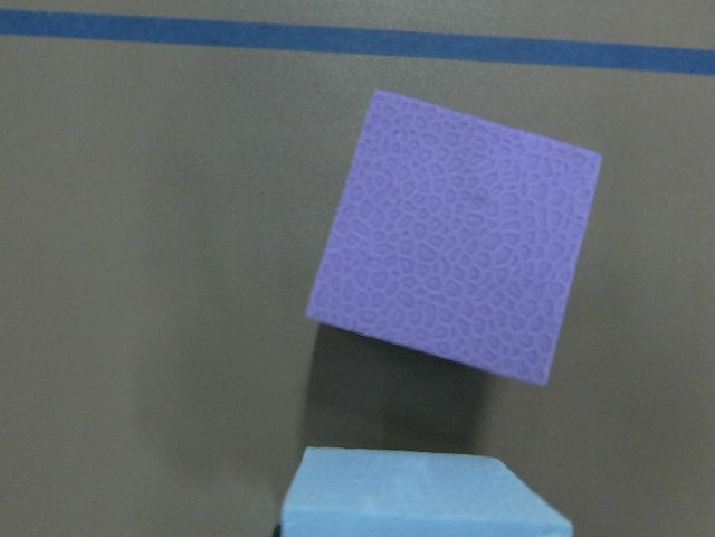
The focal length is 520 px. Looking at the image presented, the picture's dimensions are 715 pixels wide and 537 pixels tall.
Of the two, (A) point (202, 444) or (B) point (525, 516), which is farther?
(A) point (202, 444)

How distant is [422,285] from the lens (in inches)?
4.93

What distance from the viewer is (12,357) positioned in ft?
0.600

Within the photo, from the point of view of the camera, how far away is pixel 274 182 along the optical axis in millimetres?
190

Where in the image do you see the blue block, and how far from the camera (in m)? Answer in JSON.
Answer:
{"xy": [419, 497], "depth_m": 0.114}

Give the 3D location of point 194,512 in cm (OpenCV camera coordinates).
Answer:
(-5.7, 8.6, 17.9)

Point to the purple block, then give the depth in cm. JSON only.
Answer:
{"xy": [458, 235], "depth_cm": 12.7}

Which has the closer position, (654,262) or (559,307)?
(559,307)

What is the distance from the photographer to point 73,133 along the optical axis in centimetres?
19.1

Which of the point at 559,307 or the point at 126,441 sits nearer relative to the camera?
the point at 559,307

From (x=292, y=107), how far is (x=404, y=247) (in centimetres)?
9.4

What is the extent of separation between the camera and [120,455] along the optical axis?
0.180 meters

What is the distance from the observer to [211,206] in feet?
0.620

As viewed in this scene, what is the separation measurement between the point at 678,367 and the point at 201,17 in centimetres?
22.0

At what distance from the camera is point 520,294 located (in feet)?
0.412

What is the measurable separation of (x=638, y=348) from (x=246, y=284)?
5.67 inches

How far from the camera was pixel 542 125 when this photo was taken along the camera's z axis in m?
0.194

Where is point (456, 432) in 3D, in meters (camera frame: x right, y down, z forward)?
(0.035, 0.059, 0.183)
